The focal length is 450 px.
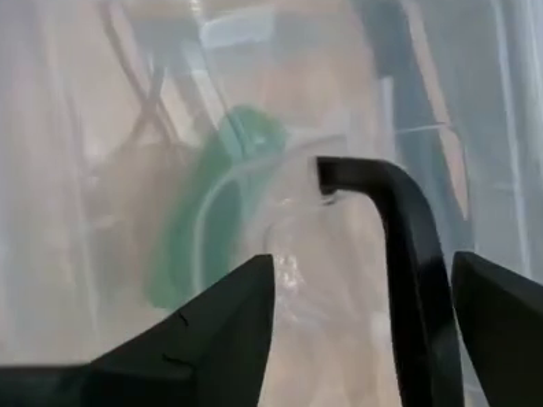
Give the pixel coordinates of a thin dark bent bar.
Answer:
(392, 237)

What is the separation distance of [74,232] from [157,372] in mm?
222

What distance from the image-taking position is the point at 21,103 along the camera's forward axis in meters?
0.25

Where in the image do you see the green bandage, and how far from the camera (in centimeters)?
(211, 214), 27.4 centimeters

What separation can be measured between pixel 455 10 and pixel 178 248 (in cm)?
25.3

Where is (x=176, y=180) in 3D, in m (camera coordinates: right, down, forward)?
(-0.055, -0.014, 0.270)

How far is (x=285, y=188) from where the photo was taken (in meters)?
0.28

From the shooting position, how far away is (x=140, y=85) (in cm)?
26.5

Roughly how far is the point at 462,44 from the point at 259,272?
0.950 ft

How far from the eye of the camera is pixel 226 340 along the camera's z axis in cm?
7.0

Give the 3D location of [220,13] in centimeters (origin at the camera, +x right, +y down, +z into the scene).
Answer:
(-3.0, -11.5, 27.4)

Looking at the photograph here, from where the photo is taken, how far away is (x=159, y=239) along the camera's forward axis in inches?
10.56

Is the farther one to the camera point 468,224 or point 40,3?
point 468,224

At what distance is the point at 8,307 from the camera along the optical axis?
0.25 metres

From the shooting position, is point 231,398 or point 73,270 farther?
point 73,270

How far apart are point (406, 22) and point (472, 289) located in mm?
260

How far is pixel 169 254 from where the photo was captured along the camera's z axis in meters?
0.27

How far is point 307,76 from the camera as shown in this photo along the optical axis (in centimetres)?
28.5

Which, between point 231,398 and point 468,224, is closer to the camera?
point 231,398
